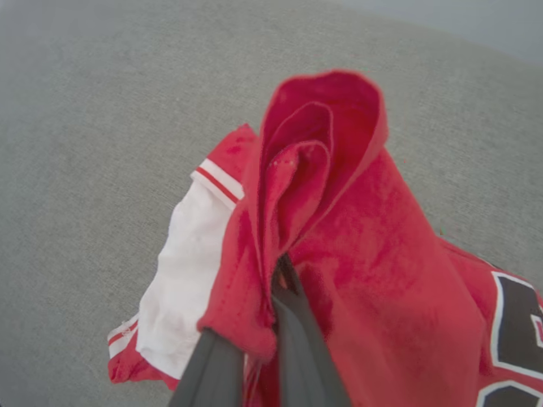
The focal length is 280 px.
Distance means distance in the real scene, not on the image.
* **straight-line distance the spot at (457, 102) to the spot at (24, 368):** 39.8 cm.
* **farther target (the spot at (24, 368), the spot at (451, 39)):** The spot at (451, 39).
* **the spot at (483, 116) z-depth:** 22.3 cm.
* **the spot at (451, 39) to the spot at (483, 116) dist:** 9.5 cm.
